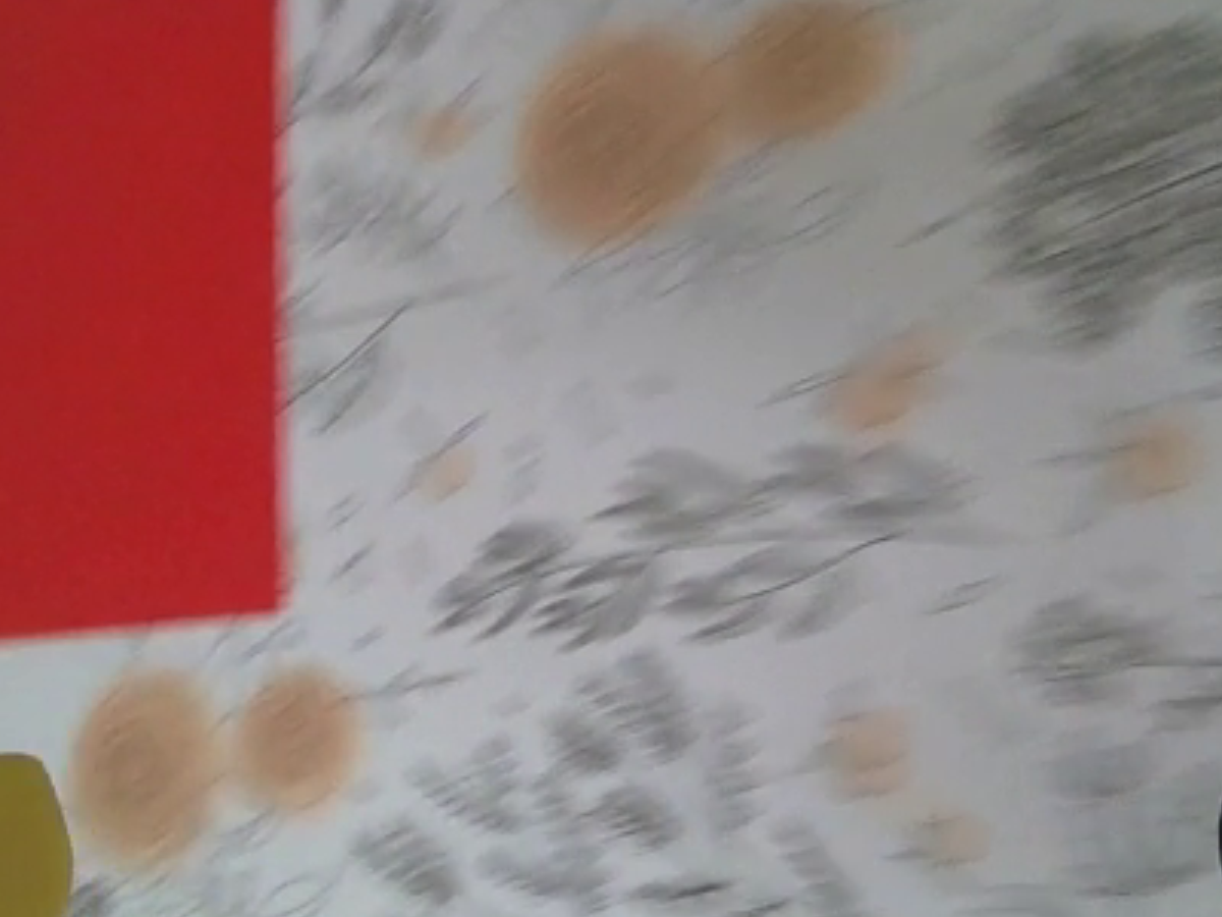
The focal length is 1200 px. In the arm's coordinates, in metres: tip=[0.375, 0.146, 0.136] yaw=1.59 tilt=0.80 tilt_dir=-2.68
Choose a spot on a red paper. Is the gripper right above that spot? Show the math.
Red paper: pixel (13, 398)
Going straight down, the gripper lands at: (933, 725)
Gap right in the picture ≈ -0.224 m
Gap up in the picture ≈ 0.078 m
Picture right, in the arm's axes = (cos(yaw), sin(yaw)) = (cos(1.59), sin(1.59)) = (-0.019, 1.000)
Picture up, in the arm's axes = (-sin(yaw), cos(yaw)) = (-1.000, -0.019)
Move = gap right · picture right + gap up · picture up = -0.224 · (-0.019, 1.000) + 0.078 · (-1.000, -0.019) = (-0.074, -0.225) m
New position = tip + move = (0.375, 0.146) + (-0.074, -0.225) = (0.301, -0.079) m
Distance to move = √((-0.074)² + (-0.225)²) = 0.237 m
Lined up (within 0.02 m)? 0.237 ≥ 0.02, so no
